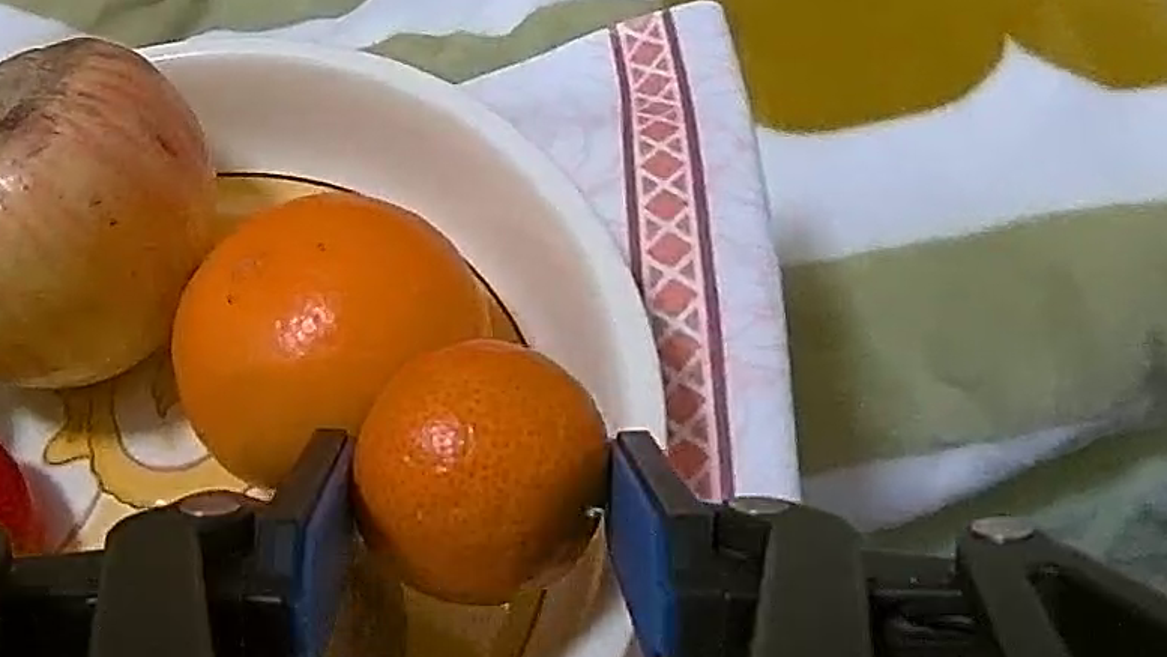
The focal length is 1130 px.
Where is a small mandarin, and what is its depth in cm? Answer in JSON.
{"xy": [479, 469], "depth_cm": 12.2}
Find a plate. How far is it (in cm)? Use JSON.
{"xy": [578, 227], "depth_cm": 20.7}
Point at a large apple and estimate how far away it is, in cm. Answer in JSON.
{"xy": [47, 212], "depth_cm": 19.4}
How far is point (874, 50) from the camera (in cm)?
38.9
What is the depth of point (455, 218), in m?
0.234
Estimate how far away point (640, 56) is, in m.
0.292
